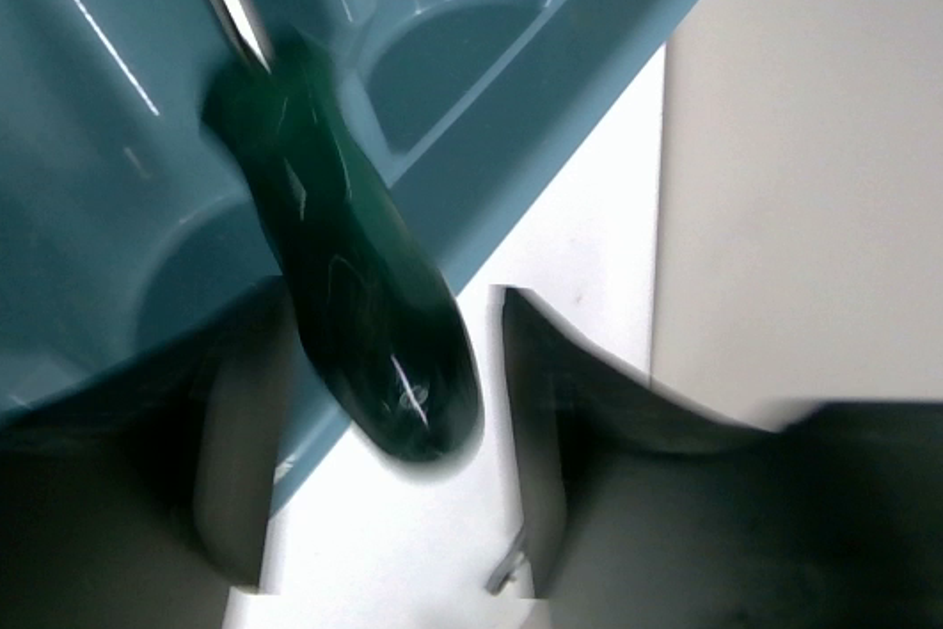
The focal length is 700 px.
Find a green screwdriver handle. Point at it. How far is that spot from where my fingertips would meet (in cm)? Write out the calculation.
Where the fingertips would meet: pixel (392, 296), depth ≈ 14.9 cm
Green screwdriver handle: pixel (359, 301), depth ≈ 12.8 cm
Ahead = object depth - fingertip depth = 12.8 - 14.9 = -2.1 cm
Right of the fingertips ≈ -0.5 cm
Down from the fingertips ≈ -0.1 cm
Distance = √(ahead² + right² + down²) = √((-2.1)² + (-0.5)² + (-0.1)²) = 2.2 cm
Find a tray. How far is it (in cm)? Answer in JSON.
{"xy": [13, 105], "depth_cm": 18.9}
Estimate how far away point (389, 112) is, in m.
0.274
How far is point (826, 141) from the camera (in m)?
0.515
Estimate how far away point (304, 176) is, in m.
0.129
